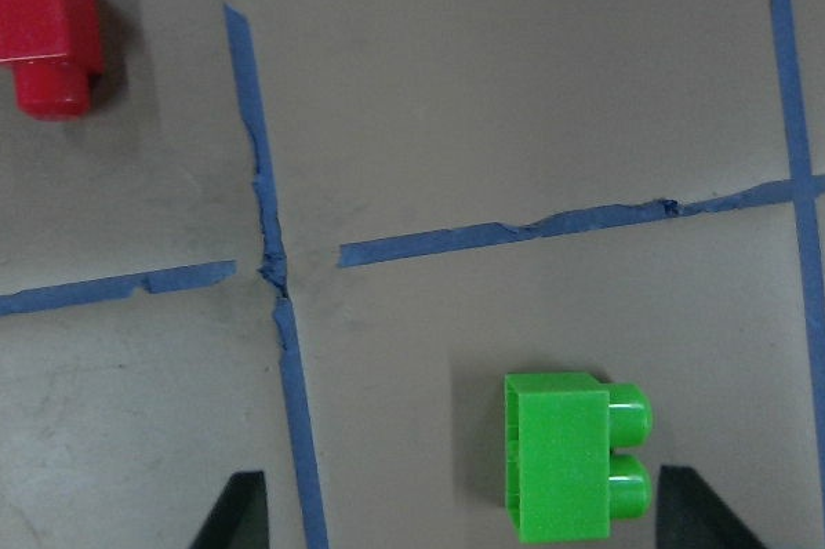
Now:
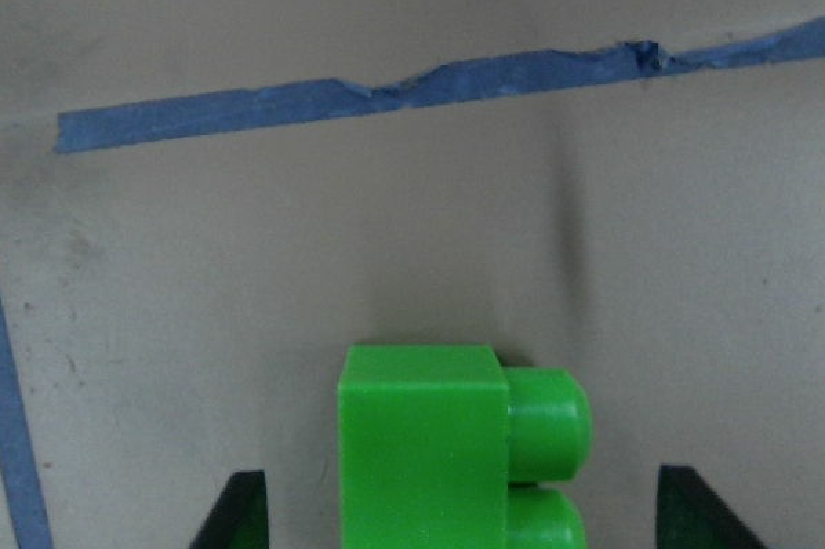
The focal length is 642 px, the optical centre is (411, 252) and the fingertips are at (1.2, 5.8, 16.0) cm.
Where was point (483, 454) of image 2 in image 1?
[596, 431]
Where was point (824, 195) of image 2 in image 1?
[772, 280]
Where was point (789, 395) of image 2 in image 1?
[759, 397]
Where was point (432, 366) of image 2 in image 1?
[562, 383]
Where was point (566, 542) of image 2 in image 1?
[639, 481]
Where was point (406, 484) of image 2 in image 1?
[555, 449]
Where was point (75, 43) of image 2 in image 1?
[351, 207]
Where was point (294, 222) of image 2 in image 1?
[474, 303]
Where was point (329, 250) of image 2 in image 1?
[493, 318]
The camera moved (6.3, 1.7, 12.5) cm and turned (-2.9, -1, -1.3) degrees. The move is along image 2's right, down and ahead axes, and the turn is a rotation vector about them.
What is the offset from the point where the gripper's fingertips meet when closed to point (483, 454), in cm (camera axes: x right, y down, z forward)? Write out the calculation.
In image 1: (596, 431)
Lens distortion: small
With the camera's turn undone = (596, 431) rotated by (2.9, 1, 1.3) degrees = (602, 401)
Shift in x = 602 - 483 = 119 px
Pixels from centre = 602 - 411 = 191 px
Depth = (focal length * move right - pixels from centre * move ahead) / shift = (642 * 6.3 - 191 * 12.5) / 119 = (4044.6 - 2387.5) / 119 = 1657.1 / 119 = 13.9 cm
Right of the camera = (x - centre x) * depth / focal length = (483 - 411) * 13.9 / 642 = 1.6 cm
Down from the camera = (y - centre y) * depth / focal length = (454 - 252) * 13.9 / 642 = 4.4 cm
Offset = (right, down, depth) - fingertips = (1.6, 4.4, 13.9) - (1.2, 5.8, 16.0) = (0.4, -1.4, -2.1) cm
Between the fingers? maybe
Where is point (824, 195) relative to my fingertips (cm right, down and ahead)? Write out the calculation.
In image 1: (772, 280)
Lens distortion: small
With the camera's turn undone = (772, 280) rotated by (2.9, 1, 1.3) degrees = (786, 256)
Shift in y = 256 - 195 = 61 px
Pixels from centre = 256 - 252 = 4 px
Depth = (focal length * move down - pixels from centre * move ahead) / shift = (642 * 1.7 - 4 * 12.5) / 61 = (1091.4 - 50) / 61 = 1041.4 / 61 = 17.1 cm
Right of the camera = (x - centre x) * depth / focal length = (824 - 411) * 17.1 / 642 = 11.0 cm
Down from the camera = (y - centre y) * depth / focal length = (195 - 252) * 17.1 / 642 = -1.5 cm
Offset = (right, down, depth) - fingertips = (11.0, -1.5, 17.1) - (1.2, 5.8, 16.0) = (9.8, -7.3, 1.1) cm
Between the fingers? no
